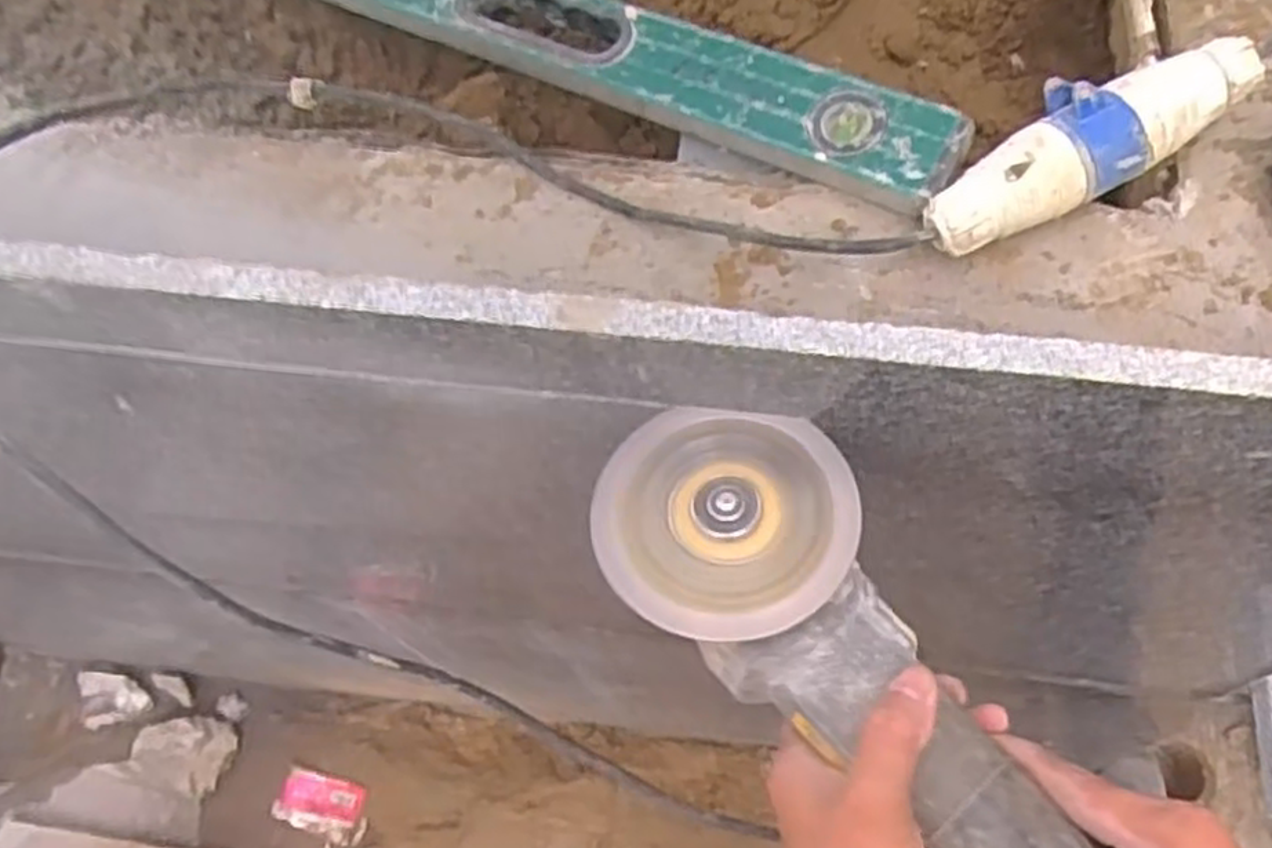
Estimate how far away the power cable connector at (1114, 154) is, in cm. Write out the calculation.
Edges: (927, 227), (1257, 48)
Physical size ≈ 19.8 cm
Size in the image = √((1257 - 927)² + (227 - 48)²) = 375 px
Focal length ≈ 960 px
Depth = focal length × physical size / size in the image = 960 × 19.8 / 375 = 50.7 cm
